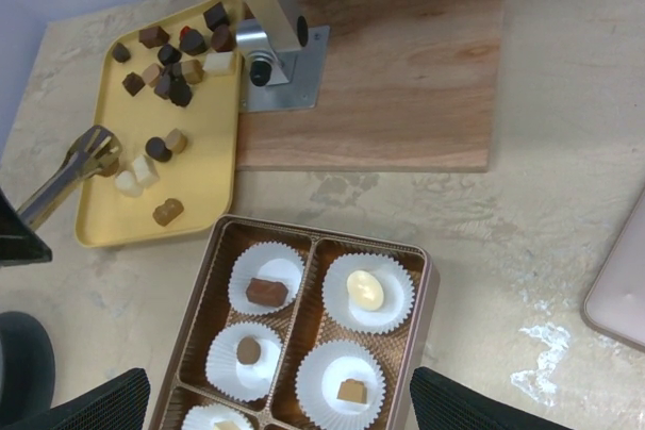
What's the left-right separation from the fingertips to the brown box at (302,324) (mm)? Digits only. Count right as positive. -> 18
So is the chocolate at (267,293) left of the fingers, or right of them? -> left
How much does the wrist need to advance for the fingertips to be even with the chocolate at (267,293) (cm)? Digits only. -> 21
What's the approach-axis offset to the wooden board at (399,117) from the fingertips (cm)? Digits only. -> 33
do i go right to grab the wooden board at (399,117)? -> yes
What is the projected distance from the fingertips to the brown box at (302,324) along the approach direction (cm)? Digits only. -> 17
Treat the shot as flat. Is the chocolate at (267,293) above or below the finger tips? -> above
